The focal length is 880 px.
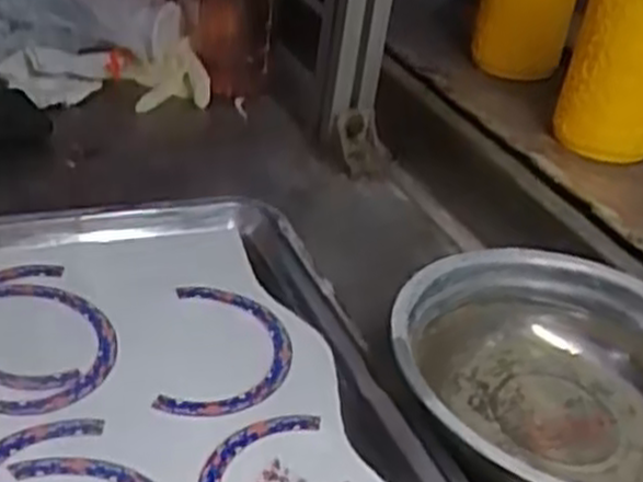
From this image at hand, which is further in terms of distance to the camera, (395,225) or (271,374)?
(395,225)

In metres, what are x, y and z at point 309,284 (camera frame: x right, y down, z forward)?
(-0.008, 0.029, 0.583)

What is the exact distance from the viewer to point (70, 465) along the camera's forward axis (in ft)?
1.419

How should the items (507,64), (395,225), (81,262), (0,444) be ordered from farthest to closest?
1. (507,64)
2. (395,225)
3. (81,262)
4. (0,444)

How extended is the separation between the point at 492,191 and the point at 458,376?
0.679 feet

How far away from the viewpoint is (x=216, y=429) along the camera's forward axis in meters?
0.473

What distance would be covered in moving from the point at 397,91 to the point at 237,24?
194 millimetres

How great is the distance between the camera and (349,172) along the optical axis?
28.84 inches

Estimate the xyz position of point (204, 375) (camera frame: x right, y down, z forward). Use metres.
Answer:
(-0.067, 0.076, 0.497)

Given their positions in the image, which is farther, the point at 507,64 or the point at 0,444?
the point at 507,64

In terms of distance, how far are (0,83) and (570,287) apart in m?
0.489

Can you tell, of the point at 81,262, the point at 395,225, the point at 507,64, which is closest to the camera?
the point at 81,262

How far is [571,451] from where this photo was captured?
48.8cm

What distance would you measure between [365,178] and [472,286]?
0.203 m

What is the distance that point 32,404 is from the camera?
1.516 feet

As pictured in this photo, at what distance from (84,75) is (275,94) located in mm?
177

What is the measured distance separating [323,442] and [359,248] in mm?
212

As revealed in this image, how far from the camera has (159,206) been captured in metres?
0.593

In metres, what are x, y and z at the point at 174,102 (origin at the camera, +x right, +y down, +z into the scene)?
(-0.131, -0.124, 0.775)

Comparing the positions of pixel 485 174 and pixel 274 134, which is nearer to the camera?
pixel 485 174

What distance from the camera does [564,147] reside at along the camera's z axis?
0.764 m

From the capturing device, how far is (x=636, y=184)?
72.2cm

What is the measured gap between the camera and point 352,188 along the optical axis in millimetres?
723
